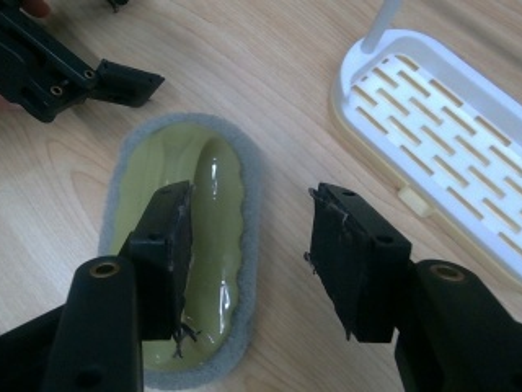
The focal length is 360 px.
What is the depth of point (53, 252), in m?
0.196
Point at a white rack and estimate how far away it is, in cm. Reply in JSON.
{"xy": [460, 154], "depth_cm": 18.9}
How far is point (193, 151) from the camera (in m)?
0.154
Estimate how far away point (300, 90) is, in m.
0.218
